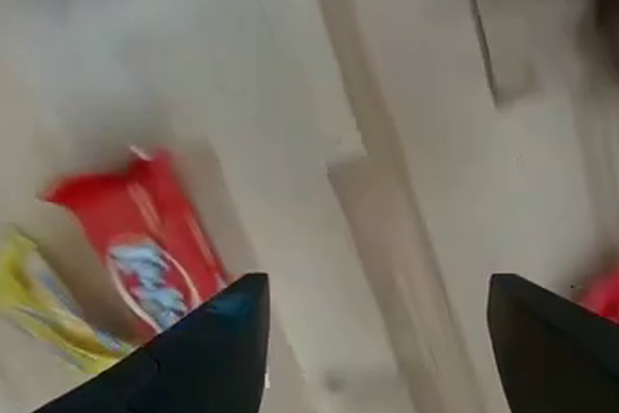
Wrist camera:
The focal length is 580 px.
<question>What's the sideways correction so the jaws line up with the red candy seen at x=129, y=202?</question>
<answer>left by 72mm</answer>
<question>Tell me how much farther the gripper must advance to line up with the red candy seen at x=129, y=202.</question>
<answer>62mm</answer>
